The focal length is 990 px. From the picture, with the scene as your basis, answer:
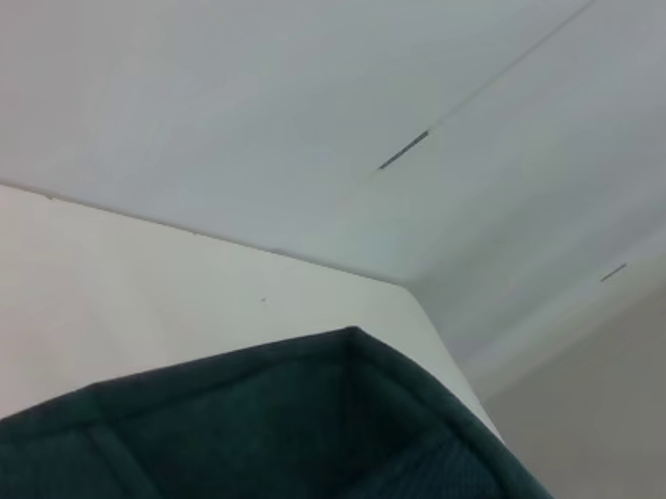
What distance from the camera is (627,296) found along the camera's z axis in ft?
4.528

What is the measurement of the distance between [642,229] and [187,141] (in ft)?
2.396

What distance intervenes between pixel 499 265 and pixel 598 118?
254 mm

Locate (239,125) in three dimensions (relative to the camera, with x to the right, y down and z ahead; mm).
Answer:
(-51, -69, 554)

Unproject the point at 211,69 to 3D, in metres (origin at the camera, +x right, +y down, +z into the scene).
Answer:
(-0.059, -0.089, 0.497)

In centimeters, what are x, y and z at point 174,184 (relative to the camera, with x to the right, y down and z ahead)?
(-9.1, -3.8, 57.7)

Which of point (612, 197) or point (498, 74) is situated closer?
point (498, 74)

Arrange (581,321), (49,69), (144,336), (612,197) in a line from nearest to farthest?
(49,69) → (144,336) → (612,197) → (581,321)

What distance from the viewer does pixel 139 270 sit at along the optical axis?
0.562 metres

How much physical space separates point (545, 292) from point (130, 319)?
2.410 ft

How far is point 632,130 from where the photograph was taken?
2.777 ft

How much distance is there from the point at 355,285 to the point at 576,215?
275 mm

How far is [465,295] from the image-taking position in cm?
103.7

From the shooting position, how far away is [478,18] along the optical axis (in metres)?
0.571

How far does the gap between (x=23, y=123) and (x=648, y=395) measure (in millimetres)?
1137

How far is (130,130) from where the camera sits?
51.2 centimetres

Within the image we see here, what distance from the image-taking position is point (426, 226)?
0.823m

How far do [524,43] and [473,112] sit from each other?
0.222ft

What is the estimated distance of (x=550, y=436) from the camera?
1.456 m

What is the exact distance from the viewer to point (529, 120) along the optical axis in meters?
0.727

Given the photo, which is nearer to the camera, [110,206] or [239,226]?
[110,206]

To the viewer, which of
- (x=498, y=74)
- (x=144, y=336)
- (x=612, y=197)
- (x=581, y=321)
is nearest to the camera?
(x=144, y=336)
